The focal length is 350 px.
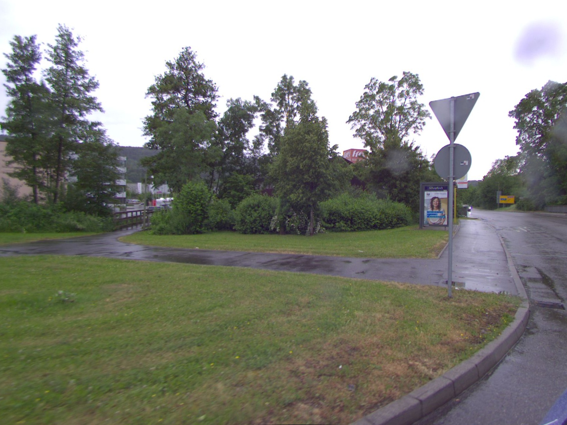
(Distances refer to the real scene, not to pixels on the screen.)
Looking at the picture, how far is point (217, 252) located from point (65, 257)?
4.55 metres

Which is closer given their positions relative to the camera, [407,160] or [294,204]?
[294,204]

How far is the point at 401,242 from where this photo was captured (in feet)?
44.5

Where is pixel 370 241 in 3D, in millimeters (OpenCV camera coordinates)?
(3582, 1147, 14283)

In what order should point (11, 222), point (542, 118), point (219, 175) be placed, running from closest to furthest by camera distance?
point (11, 222), point (219, 175), point (542, 118)

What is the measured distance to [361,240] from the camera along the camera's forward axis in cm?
1495

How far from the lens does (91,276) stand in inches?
304

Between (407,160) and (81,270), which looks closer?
(81,270)

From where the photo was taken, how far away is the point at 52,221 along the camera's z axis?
70.2ft

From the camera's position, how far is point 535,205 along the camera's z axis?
6214cm

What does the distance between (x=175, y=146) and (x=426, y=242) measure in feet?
58.2

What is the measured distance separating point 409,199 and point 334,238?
40.2 feet

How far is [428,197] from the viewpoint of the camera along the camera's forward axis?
18480mm

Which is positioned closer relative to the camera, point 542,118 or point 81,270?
point 81,270

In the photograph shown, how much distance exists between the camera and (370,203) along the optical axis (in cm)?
2262

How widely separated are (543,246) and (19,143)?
29.8m

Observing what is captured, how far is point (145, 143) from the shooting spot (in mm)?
33115

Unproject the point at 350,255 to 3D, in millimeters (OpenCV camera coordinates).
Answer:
(2148, 1321, 11126)

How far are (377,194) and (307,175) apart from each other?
1270 cm

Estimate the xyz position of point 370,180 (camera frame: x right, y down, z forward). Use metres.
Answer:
(7.10, -2.52, 28.13)

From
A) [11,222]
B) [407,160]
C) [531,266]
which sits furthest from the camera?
[407,160]

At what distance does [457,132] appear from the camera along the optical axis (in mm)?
5686

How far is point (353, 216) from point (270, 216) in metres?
5.53
